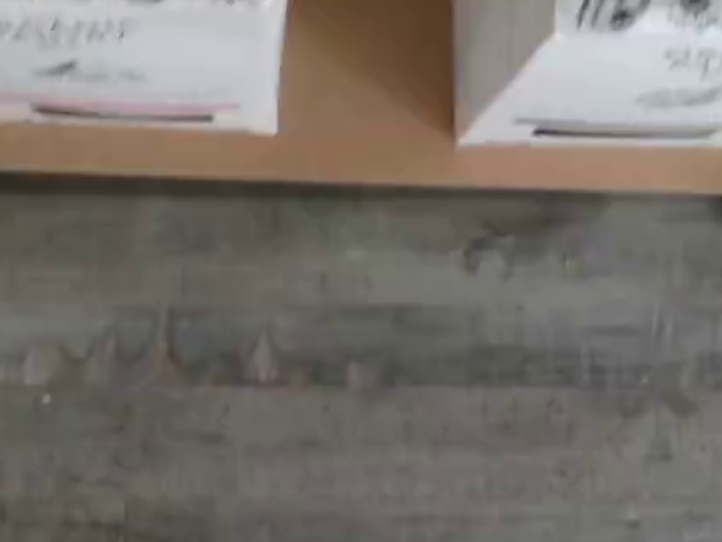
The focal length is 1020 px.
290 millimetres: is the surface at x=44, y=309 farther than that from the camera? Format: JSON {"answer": true}
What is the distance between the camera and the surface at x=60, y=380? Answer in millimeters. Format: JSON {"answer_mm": 498}
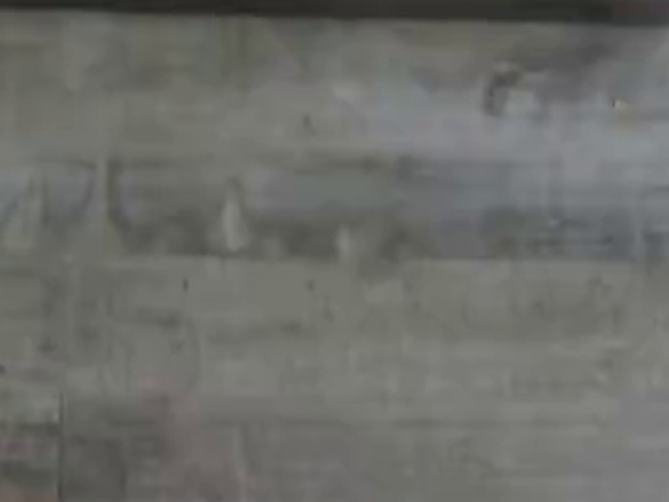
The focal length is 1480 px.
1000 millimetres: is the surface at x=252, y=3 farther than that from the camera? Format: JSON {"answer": false}
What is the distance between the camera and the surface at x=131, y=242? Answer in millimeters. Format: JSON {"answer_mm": 569}
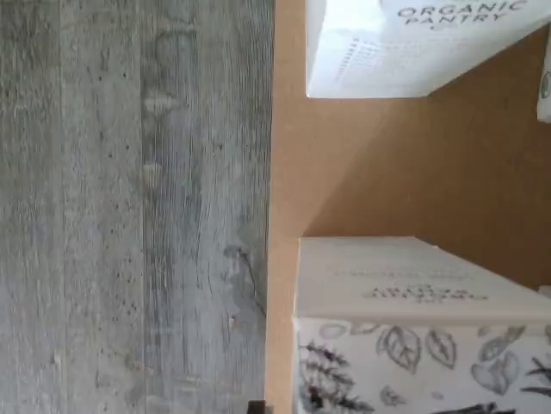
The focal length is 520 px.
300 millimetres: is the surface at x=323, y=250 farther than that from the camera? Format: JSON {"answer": false}
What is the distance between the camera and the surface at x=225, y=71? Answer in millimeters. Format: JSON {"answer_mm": 358}
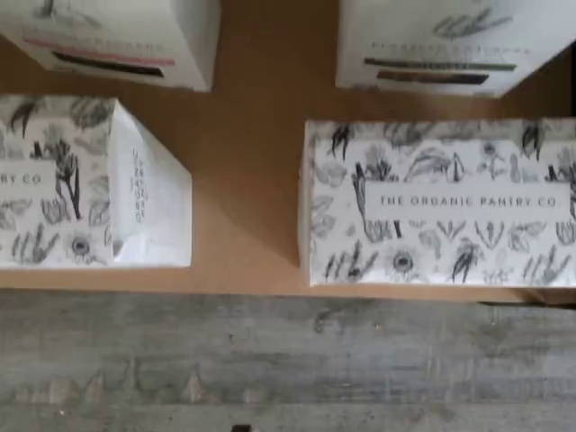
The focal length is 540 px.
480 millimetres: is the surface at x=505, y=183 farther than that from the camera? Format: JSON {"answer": false}
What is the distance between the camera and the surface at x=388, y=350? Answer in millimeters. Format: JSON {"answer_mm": 457}
